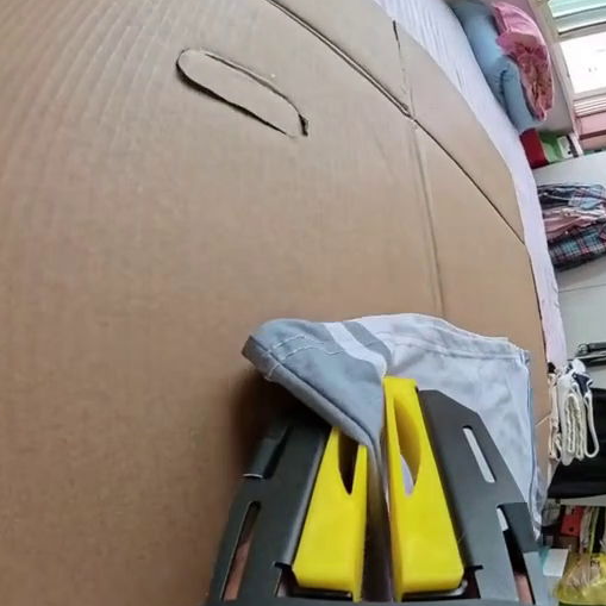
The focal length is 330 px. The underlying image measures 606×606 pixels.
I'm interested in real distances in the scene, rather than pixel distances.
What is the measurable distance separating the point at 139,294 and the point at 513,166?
1.623 metres

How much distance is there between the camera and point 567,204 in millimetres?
1994

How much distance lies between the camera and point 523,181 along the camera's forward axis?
1.406 meters

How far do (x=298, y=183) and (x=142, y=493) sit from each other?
0.772 feet

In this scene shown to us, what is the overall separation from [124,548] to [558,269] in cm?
289.8

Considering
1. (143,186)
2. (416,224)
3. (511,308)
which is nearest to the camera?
(143,186)

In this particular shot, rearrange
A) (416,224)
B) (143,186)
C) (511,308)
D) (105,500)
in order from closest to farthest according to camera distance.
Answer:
(105,500)
(143,186)
(416,224)
(511,308)

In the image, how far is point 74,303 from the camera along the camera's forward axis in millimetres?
141

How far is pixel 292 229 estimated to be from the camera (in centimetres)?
25.0

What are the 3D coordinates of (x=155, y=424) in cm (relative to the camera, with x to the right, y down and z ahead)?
(-7.5, 5.5, 15.1)

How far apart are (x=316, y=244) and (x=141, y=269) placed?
0.137 meters

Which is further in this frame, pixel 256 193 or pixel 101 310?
pixel 256 193

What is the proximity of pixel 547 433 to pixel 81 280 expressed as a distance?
1149 millimetres

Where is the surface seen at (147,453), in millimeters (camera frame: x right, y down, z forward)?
(-78, 67, 144)

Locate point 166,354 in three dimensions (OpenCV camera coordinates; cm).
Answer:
(-7.1, 2.3, 16.6)

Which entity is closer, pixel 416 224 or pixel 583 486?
pixel 416 224

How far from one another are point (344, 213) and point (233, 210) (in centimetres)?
11.7

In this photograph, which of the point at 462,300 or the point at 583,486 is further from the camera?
the point at 583,486

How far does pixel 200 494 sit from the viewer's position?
153mm

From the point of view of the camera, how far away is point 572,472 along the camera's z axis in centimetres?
160.7

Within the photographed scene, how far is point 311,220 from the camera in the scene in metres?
0.266

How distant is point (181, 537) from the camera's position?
138mm

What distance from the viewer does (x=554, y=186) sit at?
2132 mm
